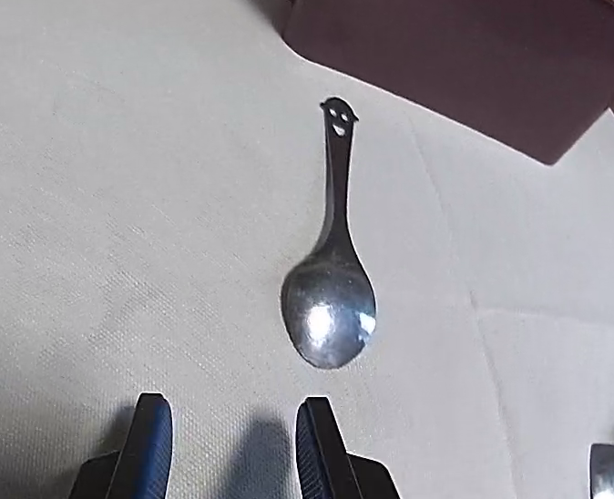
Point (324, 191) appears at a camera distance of 0.21 m.
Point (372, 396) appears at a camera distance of 0.16 m.
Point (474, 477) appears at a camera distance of 0.16 m.
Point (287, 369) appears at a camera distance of 0.16 m.
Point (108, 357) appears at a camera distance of 0.13 m.
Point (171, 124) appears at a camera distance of 0.20 m.
